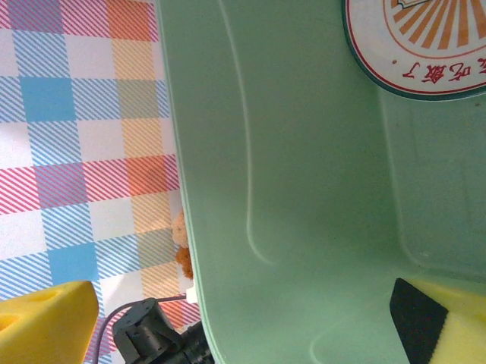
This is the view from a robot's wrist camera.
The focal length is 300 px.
Find the gripper displacement, left-right and up-down in the camera view, that aligns it with the white sunburst plate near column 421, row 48. -> 13.4 cm to the right and 6.5 cm up
Right or left: which way to slide the gripper toward the plastic bin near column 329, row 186? -> Right
In the direction the gripper is pointing, how far off is the white sunburst plate? -> Approximately 17.6 cm
What's the z-distance of the plastic bin from the camera? -> Approximately 24.8 cm
